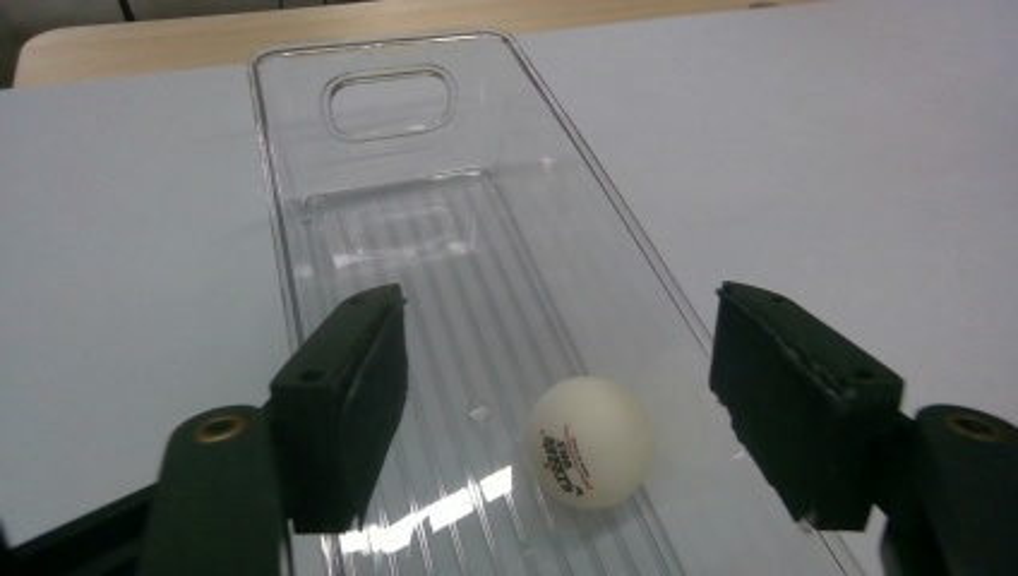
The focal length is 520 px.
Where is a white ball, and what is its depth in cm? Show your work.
Location: (589, 440)
Edges: (590, 378), (590, 507)
Apparent span = 507 - 378 = 129 px
True span ≈ 3.8 cm
Distance = focal length × true span / apparent span = 520 × 3.8 / 129 = 15.3 cm
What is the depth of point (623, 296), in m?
0.232
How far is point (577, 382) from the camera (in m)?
0.164
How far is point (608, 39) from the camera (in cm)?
35.6
